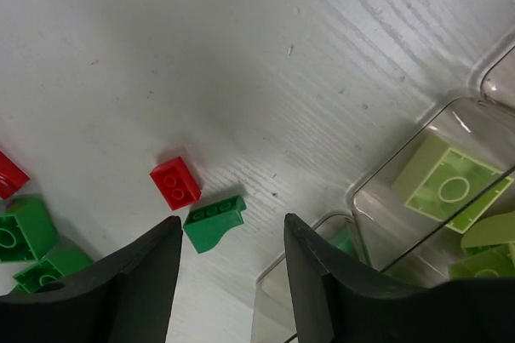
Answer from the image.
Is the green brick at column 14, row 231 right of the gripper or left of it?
left
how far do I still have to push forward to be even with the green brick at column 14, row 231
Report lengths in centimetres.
about 1.5 cm
